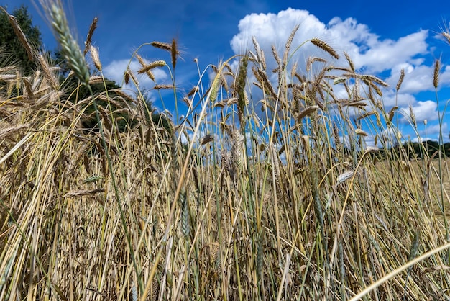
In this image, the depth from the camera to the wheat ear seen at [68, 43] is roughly 397 millimeters.
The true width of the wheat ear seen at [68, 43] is 14 millimeters.
